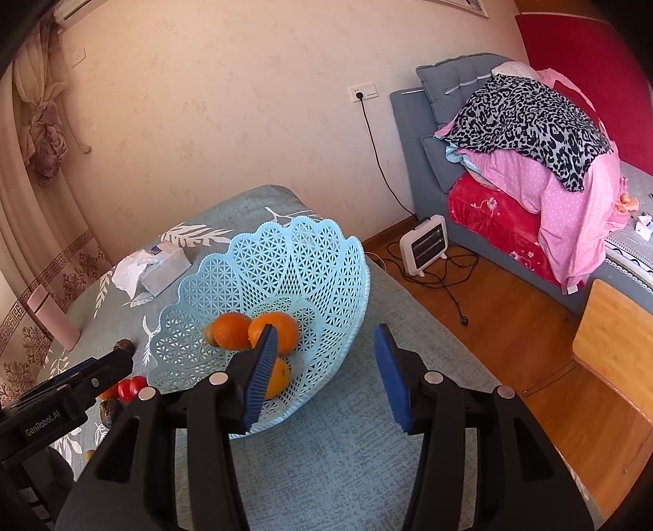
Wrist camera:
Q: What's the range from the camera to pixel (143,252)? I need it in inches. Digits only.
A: 15.1
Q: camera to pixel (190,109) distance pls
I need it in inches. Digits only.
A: 32.6
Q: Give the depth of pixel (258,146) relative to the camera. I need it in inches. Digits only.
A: 40.8
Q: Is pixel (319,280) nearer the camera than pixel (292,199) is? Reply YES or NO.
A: YES
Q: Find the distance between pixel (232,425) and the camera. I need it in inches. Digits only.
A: 2.5
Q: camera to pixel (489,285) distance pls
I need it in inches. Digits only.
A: 40.7
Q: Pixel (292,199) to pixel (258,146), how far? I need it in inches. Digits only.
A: 28.4
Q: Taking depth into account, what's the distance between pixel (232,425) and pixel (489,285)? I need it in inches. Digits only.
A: 50.6
